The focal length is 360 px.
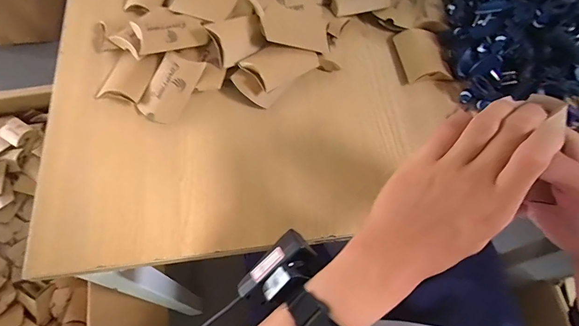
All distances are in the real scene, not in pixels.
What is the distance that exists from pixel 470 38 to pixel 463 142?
0.261 metres

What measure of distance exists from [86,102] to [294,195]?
0.911 feet

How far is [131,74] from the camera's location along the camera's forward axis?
428mm

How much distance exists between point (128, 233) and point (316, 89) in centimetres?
26.8

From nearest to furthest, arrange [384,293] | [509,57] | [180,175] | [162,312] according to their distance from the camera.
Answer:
[384,293], [180,175], [509,57], [162,312]

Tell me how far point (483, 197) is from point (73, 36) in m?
0.509

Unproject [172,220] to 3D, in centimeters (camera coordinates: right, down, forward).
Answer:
(-12.3, 6.0, 37.2)

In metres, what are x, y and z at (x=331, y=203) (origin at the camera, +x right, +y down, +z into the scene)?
(0.046, 0.044, 0.393)

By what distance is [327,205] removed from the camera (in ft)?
1.285

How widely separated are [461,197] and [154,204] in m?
0.294

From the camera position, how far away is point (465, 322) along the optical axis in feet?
1.796

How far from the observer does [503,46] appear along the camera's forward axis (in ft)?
1.430

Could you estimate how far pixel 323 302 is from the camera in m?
0.267

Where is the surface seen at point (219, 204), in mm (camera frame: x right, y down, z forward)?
(-75, 44, 378)

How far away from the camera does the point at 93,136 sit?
0.414 metres

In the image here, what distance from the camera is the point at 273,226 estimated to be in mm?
372

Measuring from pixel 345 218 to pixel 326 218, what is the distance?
0.78 inches

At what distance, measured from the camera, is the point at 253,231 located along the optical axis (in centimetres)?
36.9

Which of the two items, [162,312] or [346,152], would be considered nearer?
[346,152]

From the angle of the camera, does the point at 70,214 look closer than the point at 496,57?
Yes

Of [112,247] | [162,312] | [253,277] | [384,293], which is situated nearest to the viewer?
[384,293]

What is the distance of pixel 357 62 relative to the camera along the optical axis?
1.531 ft

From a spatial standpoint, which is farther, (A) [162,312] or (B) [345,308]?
(A) [162,312]
